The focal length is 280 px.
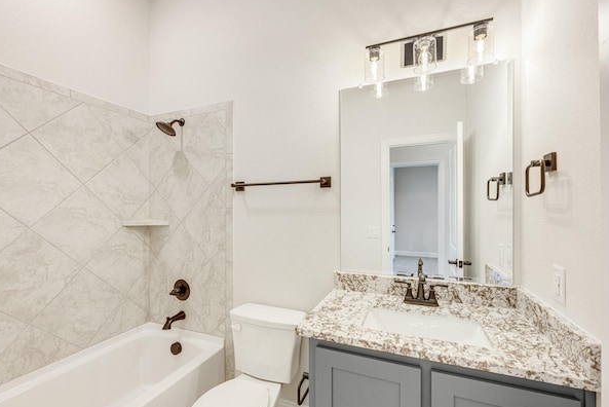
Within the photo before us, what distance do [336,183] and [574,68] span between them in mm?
1040

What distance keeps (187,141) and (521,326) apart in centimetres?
216

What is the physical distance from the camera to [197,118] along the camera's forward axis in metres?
2.01

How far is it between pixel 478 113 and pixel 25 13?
246 cm

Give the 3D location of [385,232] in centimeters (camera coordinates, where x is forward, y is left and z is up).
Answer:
(156, -45, -16)

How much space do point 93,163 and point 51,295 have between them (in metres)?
0.82

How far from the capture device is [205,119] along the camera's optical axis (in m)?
1.98

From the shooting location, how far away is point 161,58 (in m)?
2.17

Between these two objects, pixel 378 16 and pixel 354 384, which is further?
pixel 378 16

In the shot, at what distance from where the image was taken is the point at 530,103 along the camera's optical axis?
121 cm

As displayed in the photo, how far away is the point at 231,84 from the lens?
1914mm

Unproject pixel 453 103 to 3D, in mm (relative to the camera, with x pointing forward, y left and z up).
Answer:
(1421, -746, 502)

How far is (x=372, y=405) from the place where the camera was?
1.00m

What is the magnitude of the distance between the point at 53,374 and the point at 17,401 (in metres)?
0.17

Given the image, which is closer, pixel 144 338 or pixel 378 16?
pixel 378 16

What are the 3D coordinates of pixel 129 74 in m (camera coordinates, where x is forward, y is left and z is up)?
(2.07, 1.31, 0.96)

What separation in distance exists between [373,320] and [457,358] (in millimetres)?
443

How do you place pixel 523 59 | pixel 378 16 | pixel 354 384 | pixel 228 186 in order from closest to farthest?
1. pixel 354 384
2. pixel 523 59
3. pixel 378 16
4. pixel 228 186

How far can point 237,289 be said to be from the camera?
6.11 feet

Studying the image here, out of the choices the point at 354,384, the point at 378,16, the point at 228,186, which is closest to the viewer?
the point at 354,384

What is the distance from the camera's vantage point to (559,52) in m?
0.97

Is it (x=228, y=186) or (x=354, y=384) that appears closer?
(x=354, y=384)

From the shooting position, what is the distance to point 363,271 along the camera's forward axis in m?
1.57
